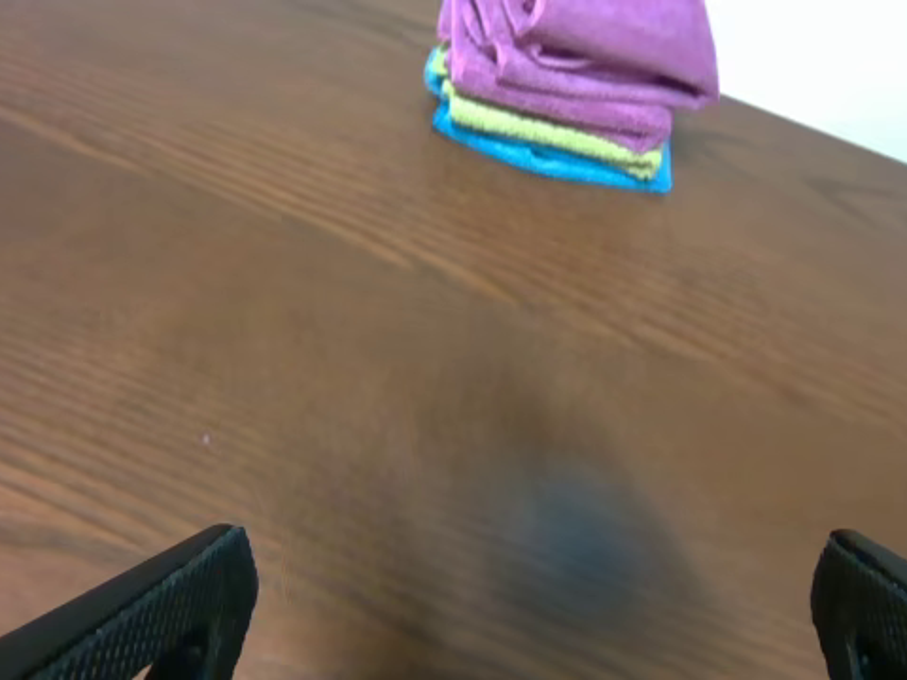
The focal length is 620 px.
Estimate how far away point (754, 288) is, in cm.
40.4
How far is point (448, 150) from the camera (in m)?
0.42
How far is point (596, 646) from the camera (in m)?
0.24
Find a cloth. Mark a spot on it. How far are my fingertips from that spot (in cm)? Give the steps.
Where the fingertips would meet: at (521, 558), depth ~ 9.5 cm
Cloth: at (479, 116), depth ~ 39.8 cm
Ahead = object depth - fingertip depth = 39.8 - 9.5 = 30.3 cm
Right of the fingertips ~ -3.1 cm
Down from the fingertips ~ -18.0 cm
Straight-line distance = sqrt(ahead**2 + right**2 + down**2) = sqrt(30.3**2 + (-3.1)**2 + (-18.0)**2) = 35.4 cm
